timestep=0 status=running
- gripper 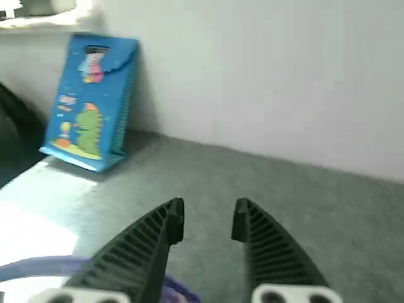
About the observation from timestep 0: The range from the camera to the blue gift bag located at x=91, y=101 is 58.8 centimeters.
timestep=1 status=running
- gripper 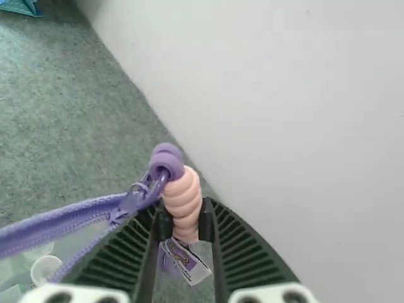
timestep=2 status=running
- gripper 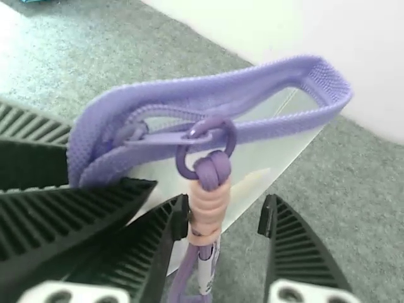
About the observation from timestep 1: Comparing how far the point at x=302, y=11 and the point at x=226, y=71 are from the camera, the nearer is the point at x=302, y=11.
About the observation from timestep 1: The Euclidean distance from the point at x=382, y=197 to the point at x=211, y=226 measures 34.8 centimeters.
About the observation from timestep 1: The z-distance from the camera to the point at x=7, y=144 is 34.2 centimeters.
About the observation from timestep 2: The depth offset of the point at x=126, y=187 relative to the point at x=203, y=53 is -36.1 centimeters.
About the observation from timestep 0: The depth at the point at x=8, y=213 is 51.1 centimeters.
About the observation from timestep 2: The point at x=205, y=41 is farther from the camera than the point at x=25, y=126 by 39.3 centimeters.
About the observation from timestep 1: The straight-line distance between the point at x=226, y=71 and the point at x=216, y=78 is 2.1 centimeters.
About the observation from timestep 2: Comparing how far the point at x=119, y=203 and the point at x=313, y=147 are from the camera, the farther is the point at x=313, y=147.
